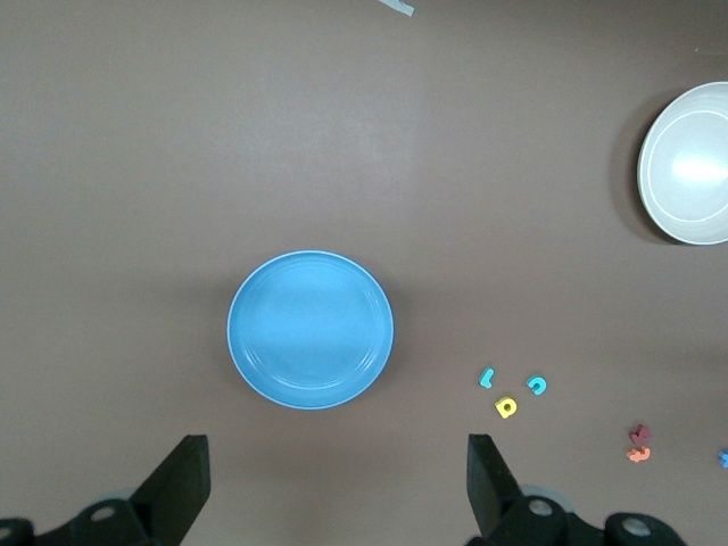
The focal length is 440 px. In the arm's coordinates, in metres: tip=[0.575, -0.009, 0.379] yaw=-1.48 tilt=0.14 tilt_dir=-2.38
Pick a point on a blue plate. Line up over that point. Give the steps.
Blue plate: at (309, 321)
Going straight down, the gripper lands at: (331, 268)
Error right in the image ~ -0.029 m
Error up in the image ~ -0.066 m
Image right, in the arm's axes = (cos(yaw), sin(yaw)) = (cos(-1.48), sin(-1.48)) = (0.091, -0.996)
Image up, in the arm's axes = (-sin(yaw), cos(yaw)) = (0.996, 0.091)
Move = error right * image right + error up * image up = -0.029 * (0.091, -0.996) + (-0.066) * (0.996, 0.091) = (-0.068, 0.023) m
Goal = tip + move = (0.575, -0.009) + (-0.068, 0.023) = (0.507, 0.014) m
Distance to move = sqrt((-0.068)**2 + 0.023**2) = 0.072 m
Already lined up (within 0.02 m)? 0.072 >= 0.02, so no
